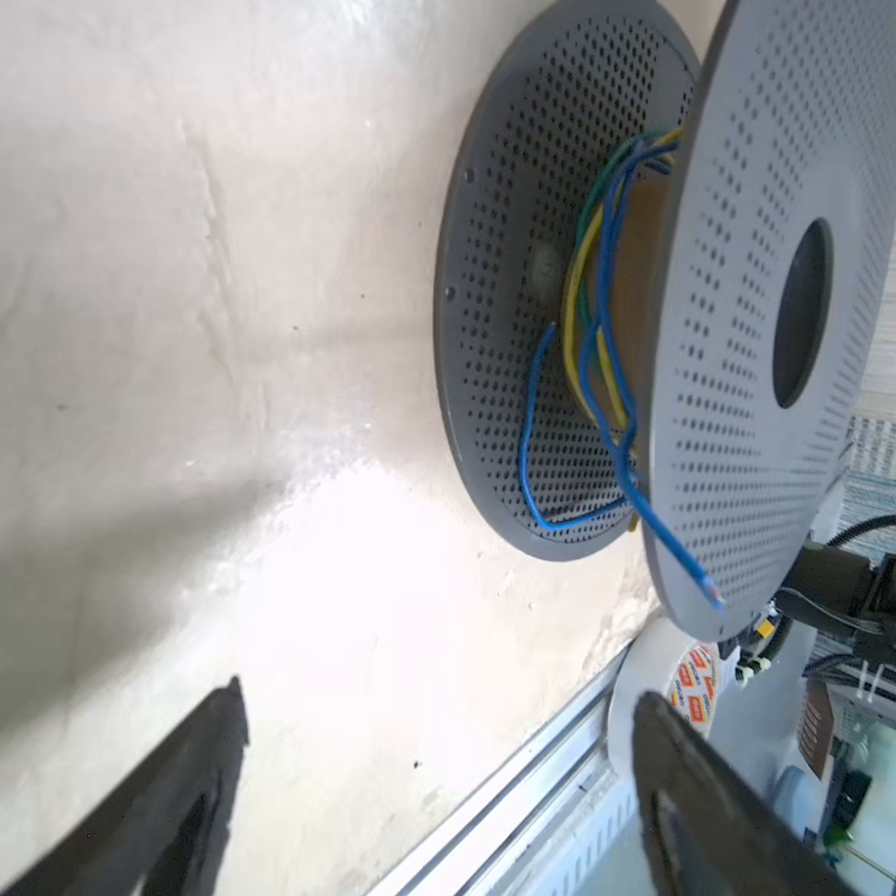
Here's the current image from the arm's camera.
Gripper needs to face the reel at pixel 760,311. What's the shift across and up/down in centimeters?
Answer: 8.5 cm to the right / 5.6 cm up
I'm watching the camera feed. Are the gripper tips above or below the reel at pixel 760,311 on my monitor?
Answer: below
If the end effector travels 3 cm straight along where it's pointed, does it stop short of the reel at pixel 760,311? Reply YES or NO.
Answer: YES
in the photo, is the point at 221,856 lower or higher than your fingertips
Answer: lower
